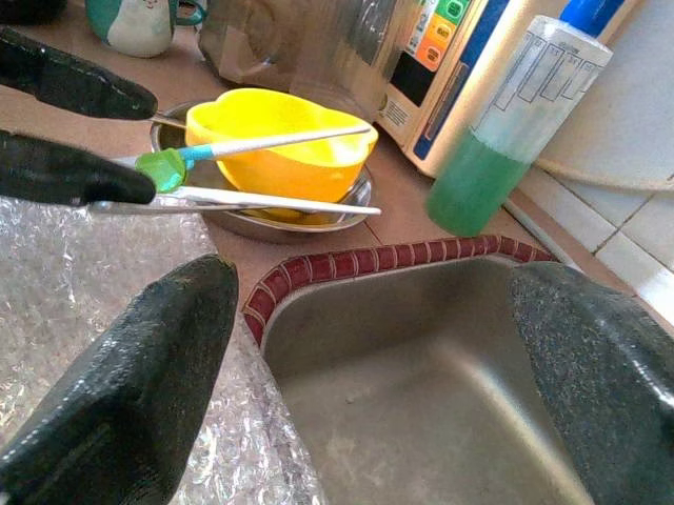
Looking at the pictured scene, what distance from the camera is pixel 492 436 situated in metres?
0.421

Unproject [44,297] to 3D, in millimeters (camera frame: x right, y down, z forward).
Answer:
(-128, 22, 186)

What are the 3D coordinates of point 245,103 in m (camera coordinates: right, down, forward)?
(-0.065, -0.105, 0.307)

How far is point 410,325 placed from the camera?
16.15 inches

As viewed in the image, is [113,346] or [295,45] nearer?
[113,346]

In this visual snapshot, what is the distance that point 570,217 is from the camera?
46.5cm

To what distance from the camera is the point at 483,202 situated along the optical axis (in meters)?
0.355

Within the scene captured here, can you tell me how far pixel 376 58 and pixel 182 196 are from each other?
26.2 centimetres

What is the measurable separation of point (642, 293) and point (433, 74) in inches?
11.73

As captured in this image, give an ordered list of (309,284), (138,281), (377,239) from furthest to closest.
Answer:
1. (377,239)
2. (309,284)
3. (138,281)

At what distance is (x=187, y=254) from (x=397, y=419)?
27.5cm

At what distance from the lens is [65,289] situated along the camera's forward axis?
7.55 inches

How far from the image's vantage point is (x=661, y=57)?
0.391m

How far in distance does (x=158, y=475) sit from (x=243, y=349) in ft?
0.432

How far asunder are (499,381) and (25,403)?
1.363 ft

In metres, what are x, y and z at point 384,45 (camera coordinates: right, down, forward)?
(0.046, -0.187, 0.391)

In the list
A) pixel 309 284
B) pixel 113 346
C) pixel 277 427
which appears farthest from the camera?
pixel 309 284

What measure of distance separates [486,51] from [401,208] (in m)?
0.142

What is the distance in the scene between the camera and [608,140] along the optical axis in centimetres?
43.0

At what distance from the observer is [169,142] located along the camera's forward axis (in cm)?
28.9

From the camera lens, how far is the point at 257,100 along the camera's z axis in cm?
31.4

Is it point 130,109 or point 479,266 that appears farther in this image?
point 479,266

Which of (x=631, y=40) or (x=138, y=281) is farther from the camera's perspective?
(x=631, y=40)
